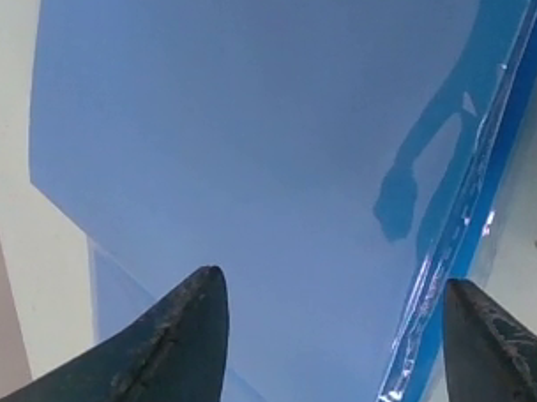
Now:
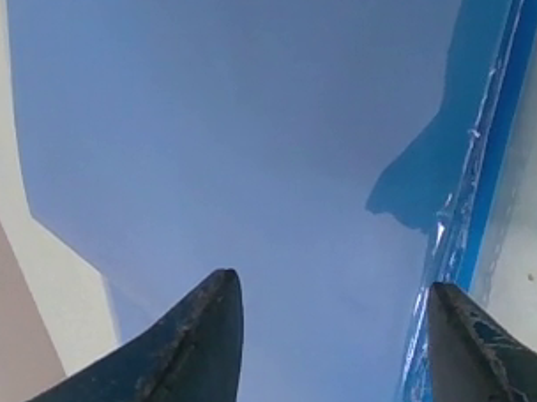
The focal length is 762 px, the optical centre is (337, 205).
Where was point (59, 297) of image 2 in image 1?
[41, 283]
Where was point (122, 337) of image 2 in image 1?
[101, 325]
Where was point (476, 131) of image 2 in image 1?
[499, 86]
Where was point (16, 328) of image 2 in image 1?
out of view
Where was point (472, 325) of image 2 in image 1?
on the gripper
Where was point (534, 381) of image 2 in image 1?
on the gripper
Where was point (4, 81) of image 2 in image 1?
[25, 51]
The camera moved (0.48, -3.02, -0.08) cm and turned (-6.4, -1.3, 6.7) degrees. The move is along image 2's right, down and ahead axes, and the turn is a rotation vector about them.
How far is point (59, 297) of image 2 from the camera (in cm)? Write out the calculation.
In image 1: (41, 283)
Lens distortion: small
Corrected for the turn = (41, 283) rotated by (6.4, 1.3, -6.7) degrees = (69, 230)
Disparity in y = 230 - 297 = -67 px
Pixels from centre = 230 - 205 = 25 px
Depth = (focal length * move down - pixels from centre * move ahead) / disparity = (762 * (-3.02) - 25 * (-0.08)) / (-67) = (-2301.24 - (-2)) / (-67) = -2299.24 / (-67) = 34.3 cm
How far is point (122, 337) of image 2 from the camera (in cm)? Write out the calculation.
In image 1: (101, 325)
Lens distortion: small
Corrected for the turn = (101, 325) rotated by (6.4, 1.3, -6.7) degrees = (133, 264)
Disparity in y = 264 - 337 = -73 px
Pixels from centre = 264 - 205 = 59 px
Depth = (focal length * move down - pixels from centre * move ahead) / disparity = (762 * (-3.02) - 59 * (-0.08)) / (-73) = (-2301.24 - (-4.72)) / (-73) = -2296.52 / (-73) = 31.5 cm
